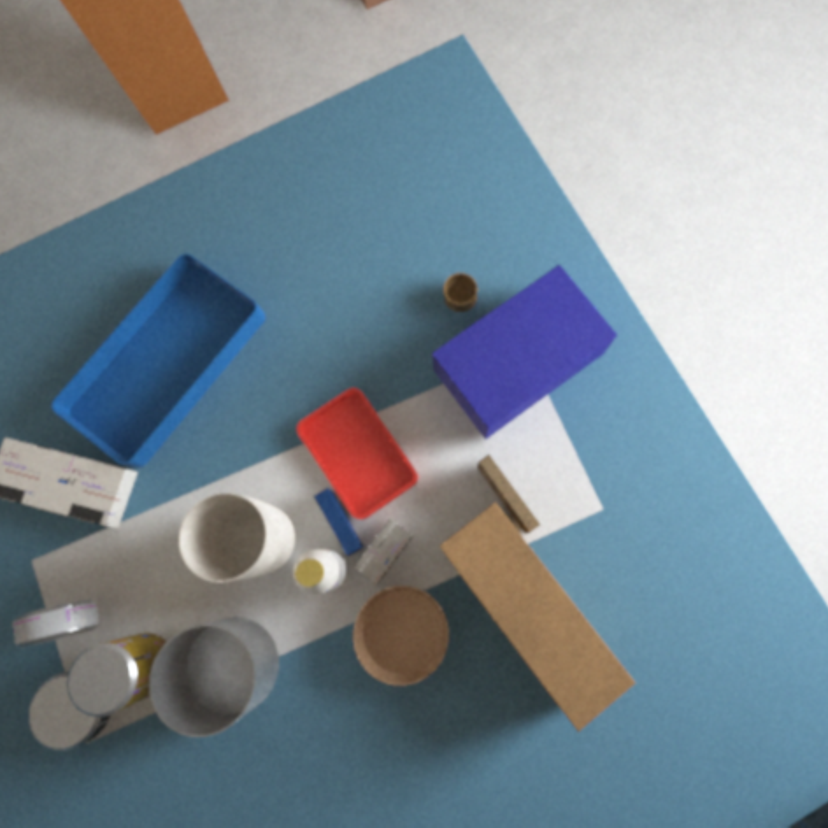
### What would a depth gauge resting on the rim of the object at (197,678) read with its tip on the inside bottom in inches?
roughly 3.8 inches

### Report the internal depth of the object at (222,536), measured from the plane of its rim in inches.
roughly 5.2 inches

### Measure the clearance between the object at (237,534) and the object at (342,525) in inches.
roughly 1.7 inches

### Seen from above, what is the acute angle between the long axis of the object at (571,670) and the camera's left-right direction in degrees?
roughly 53 deg

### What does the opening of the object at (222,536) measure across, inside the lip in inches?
roughly 3.6 inches

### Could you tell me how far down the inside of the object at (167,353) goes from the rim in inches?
roughly 1.5 inches

